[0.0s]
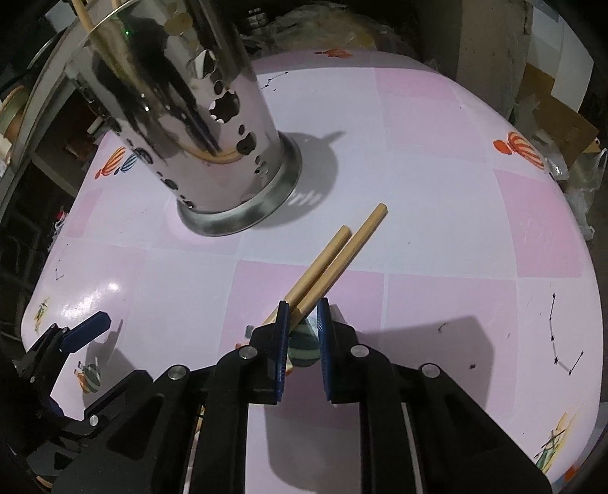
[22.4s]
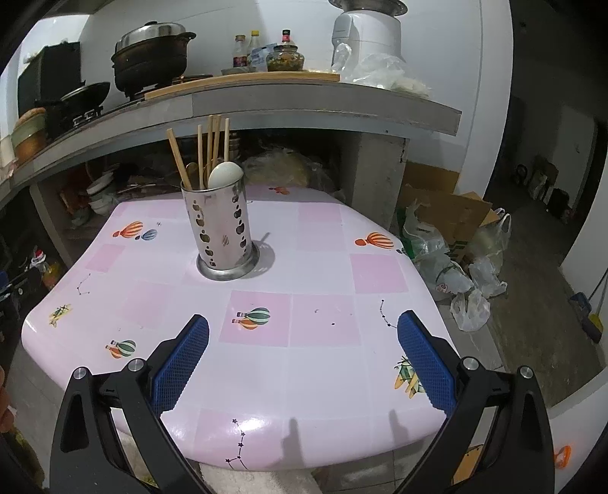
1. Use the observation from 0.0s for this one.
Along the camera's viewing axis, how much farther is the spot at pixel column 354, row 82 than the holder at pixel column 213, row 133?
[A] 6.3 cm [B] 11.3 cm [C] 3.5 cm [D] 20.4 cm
[B] 11.3 cm
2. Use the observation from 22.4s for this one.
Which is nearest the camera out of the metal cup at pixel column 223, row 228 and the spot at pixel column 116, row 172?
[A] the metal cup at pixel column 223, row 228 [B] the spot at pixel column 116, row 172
[A] the metal cup at pixel column 223, row 228
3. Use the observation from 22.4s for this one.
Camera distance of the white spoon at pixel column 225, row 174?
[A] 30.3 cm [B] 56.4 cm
[A] 30.3 cm
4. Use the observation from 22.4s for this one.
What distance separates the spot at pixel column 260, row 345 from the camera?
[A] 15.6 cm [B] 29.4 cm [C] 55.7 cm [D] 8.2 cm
[B] 29.4 cm
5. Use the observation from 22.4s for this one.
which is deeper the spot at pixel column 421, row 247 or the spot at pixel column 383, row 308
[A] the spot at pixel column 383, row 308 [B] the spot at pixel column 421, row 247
[B] the spot at pixel column 421, row 247
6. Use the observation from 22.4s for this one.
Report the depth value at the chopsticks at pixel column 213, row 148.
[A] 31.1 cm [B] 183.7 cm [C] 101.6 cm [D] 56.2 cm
[A] 31.1 cm
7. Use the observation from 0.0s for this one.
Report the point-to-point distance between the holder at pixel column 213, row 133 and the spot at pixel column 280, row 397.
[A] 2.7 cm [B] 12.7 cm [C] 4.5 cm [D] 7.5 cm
[B] 12.7 cm
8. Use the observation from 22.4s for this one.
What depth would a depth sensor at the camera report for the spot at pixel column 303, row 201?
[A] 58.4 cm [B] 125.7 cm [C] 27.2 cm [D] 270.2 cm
[A] 58.4 cm
